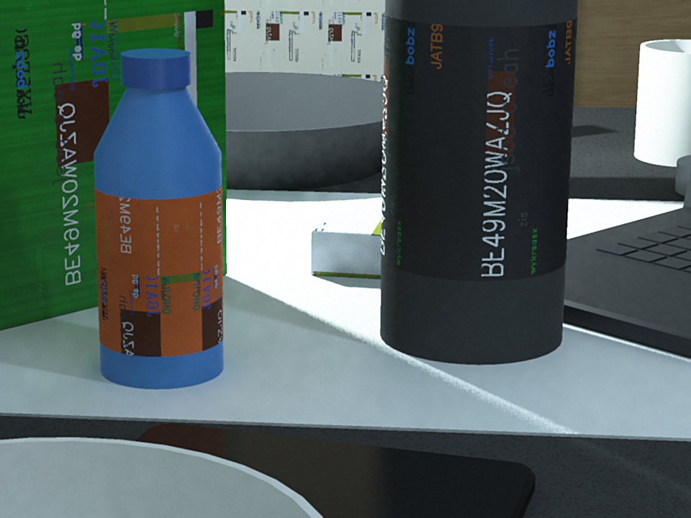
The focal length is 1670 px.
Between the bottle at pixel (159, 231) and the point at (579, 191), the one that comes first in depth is the bottle at pixel (159, 231).
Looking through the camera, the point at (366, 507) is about 59 cm away.
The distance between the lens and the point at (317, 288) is 88 cm.
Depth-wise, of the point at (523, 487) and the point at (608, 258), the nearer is the point at (523, 487).
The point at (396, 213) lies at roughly 77 cm from the camera.
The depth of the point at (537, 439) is 68 cm.
